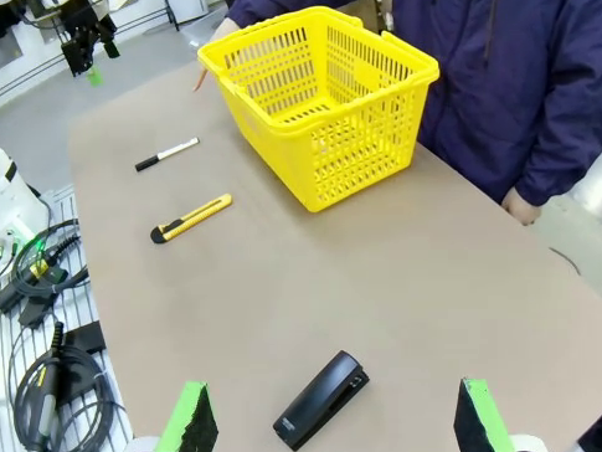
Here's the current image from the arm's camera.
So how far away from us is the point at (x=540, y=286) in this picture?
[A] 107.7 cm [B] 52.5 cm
B
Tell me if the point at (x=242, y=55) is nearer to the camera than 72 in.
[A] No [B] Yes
B
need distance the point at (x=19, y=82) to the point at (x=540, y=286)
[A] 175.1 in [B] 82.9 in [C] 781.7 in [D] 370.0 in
A
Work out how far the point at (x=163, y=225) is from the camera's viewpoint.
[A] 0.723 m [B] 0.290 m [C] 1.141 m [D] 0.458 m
A
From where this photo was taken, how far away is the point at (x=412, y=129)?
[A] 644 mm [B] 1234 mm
A
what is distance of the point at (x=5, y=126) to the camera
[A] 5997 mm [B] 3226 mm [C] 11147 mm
B
